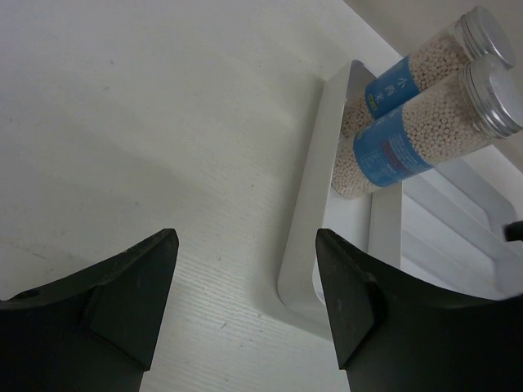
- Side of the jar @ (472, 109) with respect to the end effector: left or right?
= right
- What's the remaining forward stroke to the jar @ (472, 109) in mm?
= 96
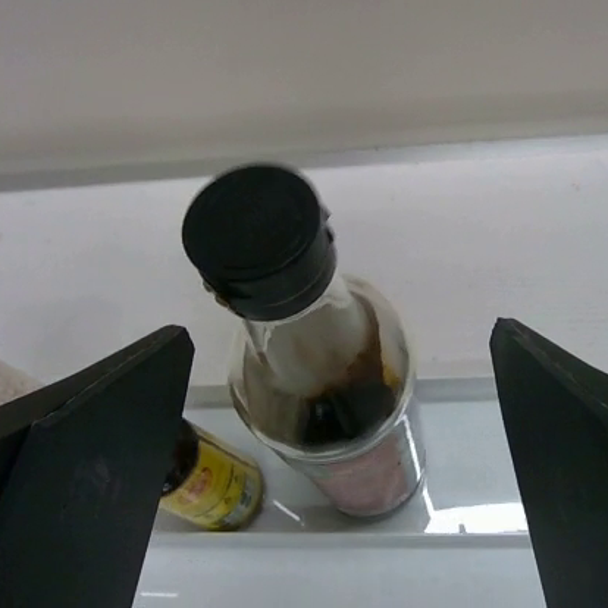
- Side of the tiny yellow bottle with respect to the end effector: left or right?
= left
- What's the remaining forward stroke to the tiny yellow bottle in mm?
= 12
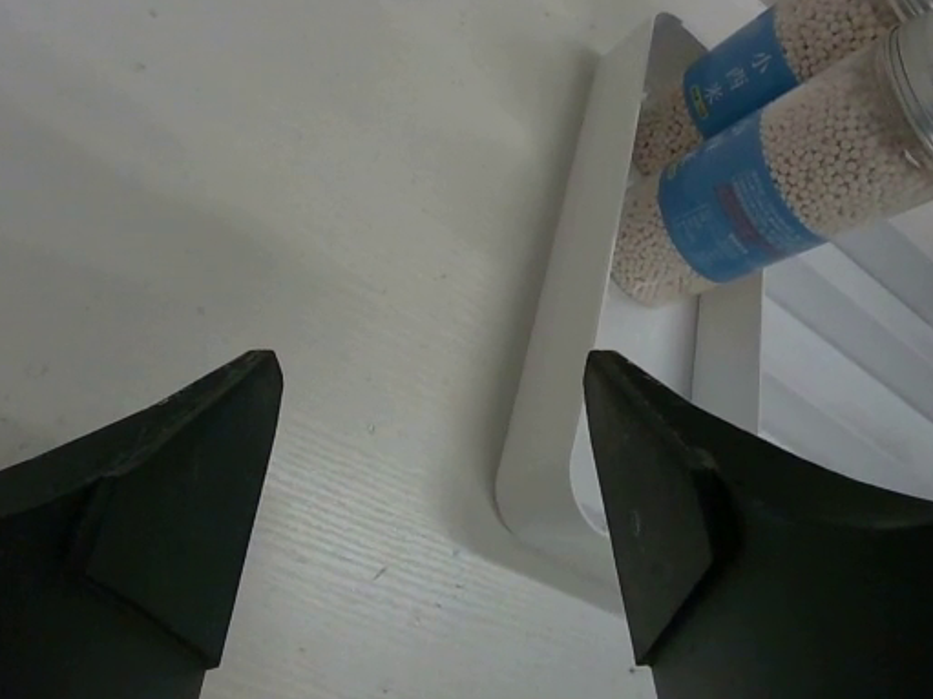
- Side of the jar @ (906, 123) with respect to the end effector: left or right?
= right
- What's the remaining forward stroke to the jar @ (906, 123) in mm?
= 101
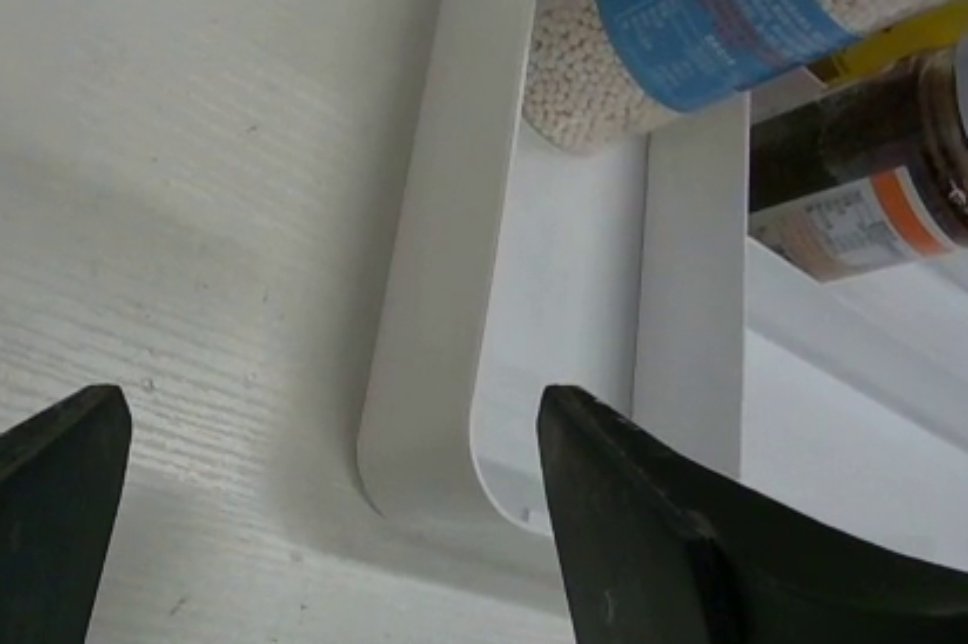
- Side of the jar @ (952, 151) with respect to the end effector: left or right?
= right
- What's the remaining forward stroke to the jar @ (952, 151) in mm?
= 109
